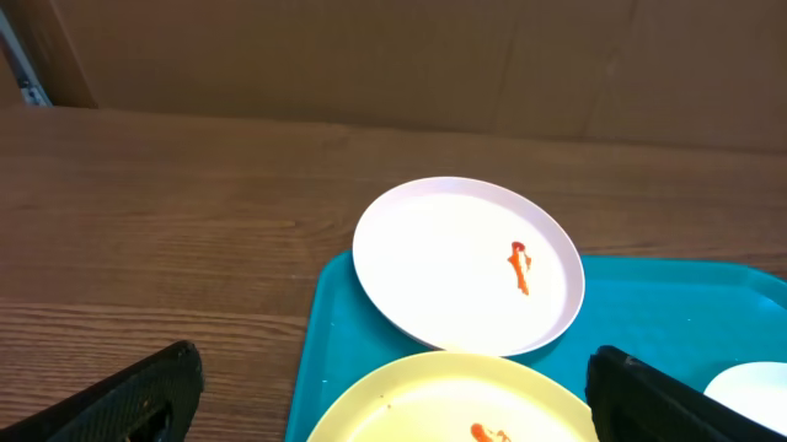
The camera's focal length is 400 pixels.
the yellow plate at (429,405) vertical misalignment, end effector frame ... 13.7 cm down
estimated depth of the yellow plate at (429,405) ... 24.5 cm
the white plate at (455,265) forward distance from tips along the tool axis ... 21.8 cm
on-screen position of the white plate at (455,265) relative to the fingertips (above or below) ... above
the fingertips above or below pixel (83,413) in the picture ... above
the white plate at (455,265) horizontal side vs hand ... right
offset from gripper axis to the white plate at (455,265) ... 5.1 cm right, then 11.0 cm down
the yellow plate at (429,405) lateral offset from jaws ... 2.2 cm right
